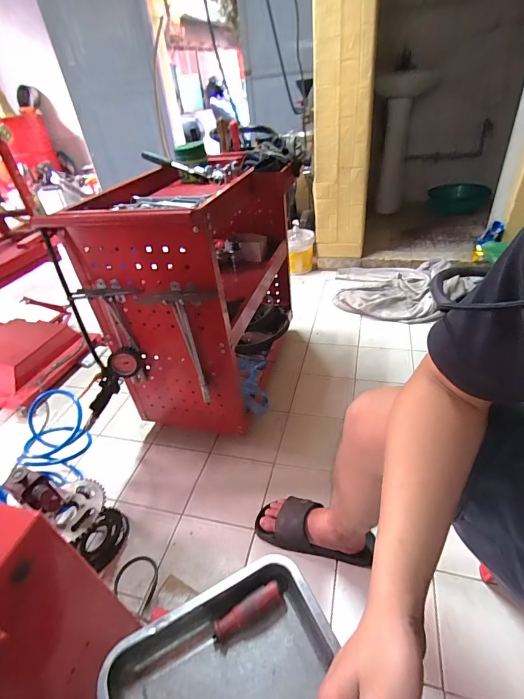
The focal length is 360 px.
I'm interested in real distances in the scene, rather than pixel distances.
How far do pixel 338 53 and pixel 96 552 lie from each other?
75.10 inches

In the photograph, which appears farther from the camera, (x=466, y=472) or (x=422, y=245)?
(x=422, y=245)

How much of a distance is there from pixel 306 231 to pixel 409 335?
824 millimetres

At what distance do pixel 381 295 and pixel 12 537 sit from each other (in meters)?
1.548

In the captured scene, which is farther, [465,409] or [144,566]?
[144,566]

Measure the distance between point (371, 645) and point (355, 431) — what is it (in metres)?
0.251

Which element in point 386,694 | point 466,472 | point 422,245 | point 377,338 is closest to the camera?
point 386,694

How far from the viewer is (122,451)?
44.39 inches

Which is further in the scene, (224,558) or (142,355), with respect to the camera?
(142,355)

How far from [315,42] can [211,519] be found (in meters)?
1.765

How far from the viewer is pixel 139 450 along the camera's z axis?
112.2 centimetres

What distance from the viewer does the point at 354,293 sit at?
1.672 m

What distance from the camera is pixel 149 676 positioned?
0.486 metres

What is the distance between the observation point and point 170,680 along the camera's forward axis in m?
0.485

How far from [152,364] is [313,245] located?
130.3 cm

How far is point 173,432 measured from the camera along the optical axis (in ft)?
3.663

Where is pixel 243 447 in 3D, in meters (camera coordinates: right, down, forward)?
(-0.053, 0.286, 1.055)

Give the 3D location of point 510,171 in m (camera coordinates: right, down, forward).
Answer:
(1.116, -0.796, 1.621)

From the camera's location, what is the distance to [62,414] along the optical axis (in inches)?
51.66

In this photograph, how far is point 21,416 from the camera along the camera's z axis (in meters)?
1.280

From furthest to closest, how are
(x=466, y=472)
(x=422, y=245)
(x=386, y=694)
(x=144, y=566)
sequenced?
(x=422, y=245), (x=144, y=566), (x=466, y=472), (x=386, y=694)

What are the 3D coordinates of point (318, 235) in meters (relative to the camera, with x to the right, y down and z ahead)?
(0.303, -0.607, 1.922)

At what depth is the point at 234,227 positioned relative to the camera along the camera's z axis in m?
1.314
